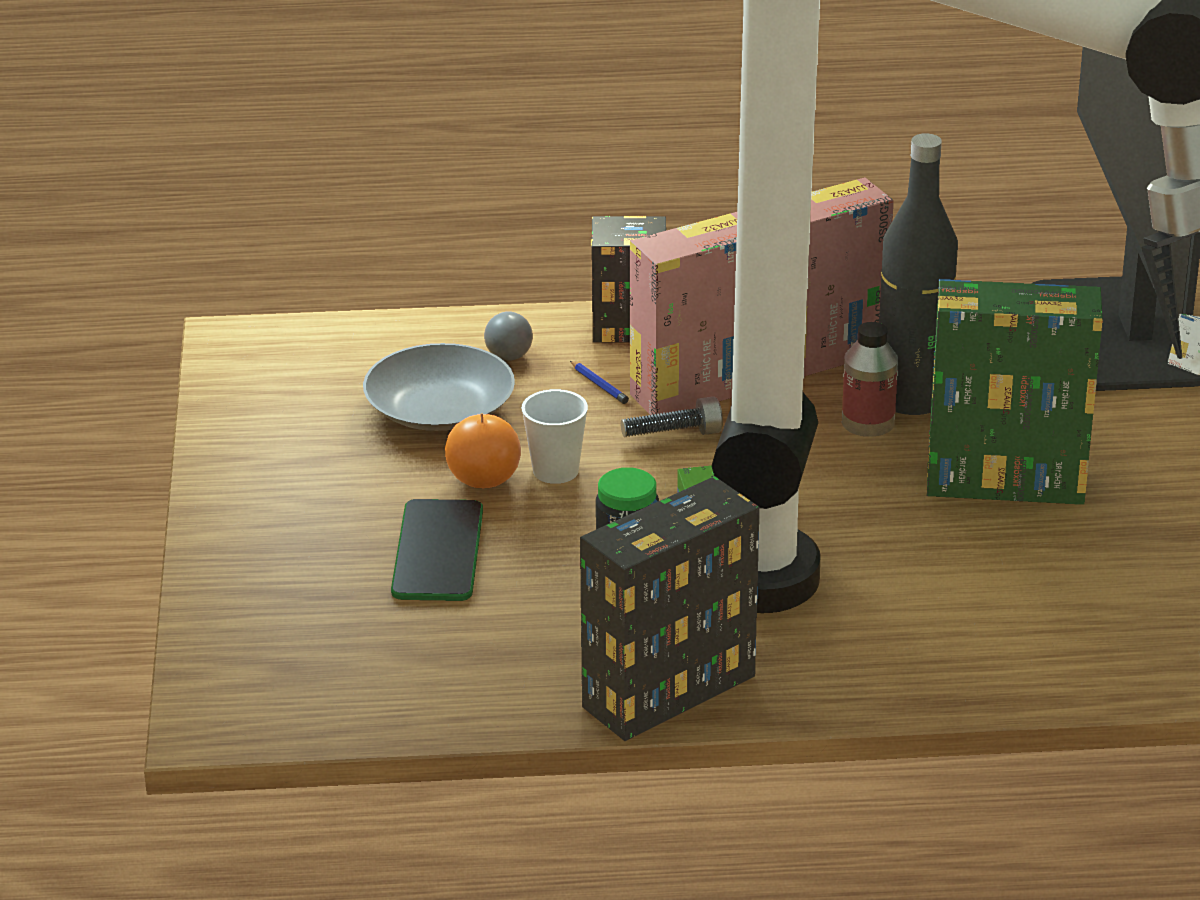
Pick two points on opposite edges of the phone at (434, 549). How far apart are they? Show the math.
Physical span ≈ 7.8 cm
Edges: (398, 544), (477, 555)
Span in pixels = √((477 - 398)² + (555 - 544)²) = 80 px
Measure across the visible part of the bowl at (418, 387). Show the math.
Physical span ≈ 15.6 cm
Edges: (363, 387), (513, 387)
Span in pixels = 513 - 363 = 150 px
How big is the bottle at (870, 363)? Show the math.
Physical span ≈ 12.1 cm
Edges: (867, 436), (873, 322)
Span in pixels = √((873 - 867)² + (436 - 322)²) = 114 px
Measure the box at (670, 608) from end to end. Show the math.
Physical span ≈ 20.6 cm
Edges: (670, 496), (670, 718)
Span in pixels = 718 - 496 = 222 px
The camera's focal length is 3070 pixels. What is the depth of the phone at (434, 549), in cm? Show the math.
Depth = focal length · physical span / span in pixels = 3070 · 7.8 / 80 = 299.3 cm
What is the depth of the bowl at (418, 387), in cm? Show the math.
Depth = focal length · physical span / span in pixels = 3070 · 15.6 / 150 = 319.3 cm
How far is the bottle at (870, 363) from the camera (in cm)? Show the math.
Depth = focal length · physical span / span in pixels = 3070 · 12.1 / 114 = 325.9 cm
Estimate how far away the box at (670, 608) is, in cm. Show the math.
Depth = focal length · physical span / span in pixels = 3070 · 20.6 / 222 = 284.9 cm
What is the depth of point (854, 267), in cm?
320.9
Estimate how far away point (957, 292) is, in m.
2.974
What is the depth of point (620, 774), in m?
3.709
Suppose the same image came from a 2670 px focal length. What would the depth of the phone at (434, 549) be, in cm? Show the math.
Depth = focal length · physical span / span in pixels = 2670 · 7.8 / 80 = 260.3 cm
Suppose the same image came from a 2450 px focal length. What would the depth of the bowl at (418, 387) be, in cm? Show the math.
Depth = focal length · physical span / span in pixels = 2450 · 15.6 / 150 = 254.8 cm
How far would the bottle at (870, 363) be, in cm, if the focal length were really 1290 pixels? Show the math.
Depth = focal length · physical span / span in pixels = 1290 · 12.1 / 114 = 136.9 cm
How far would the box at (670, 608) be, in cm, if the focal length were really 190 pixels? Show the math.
Depth = focal length · physical span / span in pixels = 190 · 20.6 / 222 = 17.6 cm
